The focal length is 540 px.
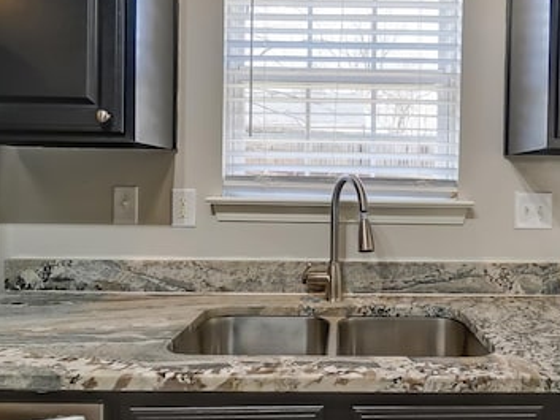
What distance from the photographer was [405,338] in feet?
5.16

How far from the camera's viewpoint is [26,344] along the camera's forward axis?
1.25m

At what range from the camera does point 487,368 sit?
102cm

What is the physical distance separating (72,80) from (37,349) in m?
0.64

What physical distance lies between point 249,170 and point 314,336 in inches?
22.1

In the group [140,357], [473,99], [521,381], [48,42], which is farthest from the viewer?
[473,99]

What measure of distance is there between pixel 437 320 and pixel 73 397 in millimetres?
962

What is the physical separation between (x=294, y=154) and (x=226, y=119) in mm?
246

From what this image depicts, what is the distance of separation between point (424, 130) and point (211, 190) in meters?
0.71

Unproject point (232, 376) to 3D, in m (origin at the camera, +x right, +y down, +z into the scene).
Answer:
(-0.08, 0.31, 1.04)

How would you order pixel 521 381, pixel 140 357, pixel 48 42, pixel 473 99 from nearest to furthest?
pixel 521 381 < pixel 140 357 < pixel 48 42 < pixel 473 99

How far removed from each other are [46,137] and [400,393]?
106cm

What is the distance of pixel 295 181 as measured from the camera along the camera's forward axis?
173 cm

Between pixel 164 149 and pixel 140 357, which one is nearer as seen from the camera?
pixel 140 357

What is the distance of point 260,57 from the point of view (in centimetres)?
173

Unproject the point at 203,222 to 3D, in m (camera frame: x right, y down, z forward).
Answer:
(-0.23, 0.04, 1.75)

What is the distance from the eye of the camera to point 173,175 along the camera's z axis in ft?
5.79

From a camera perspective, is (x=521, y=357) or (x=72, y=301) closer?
(x=521, y=357)

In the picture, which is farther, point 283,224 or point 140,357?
point 283,224

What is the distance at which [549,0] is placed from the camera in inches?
50.6

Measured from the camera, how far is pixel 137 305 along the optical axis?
1614 mm

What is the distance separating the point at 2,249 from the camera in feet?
5.99

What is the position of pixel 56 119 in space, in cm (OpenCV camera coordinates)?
(-55, -23, 141)
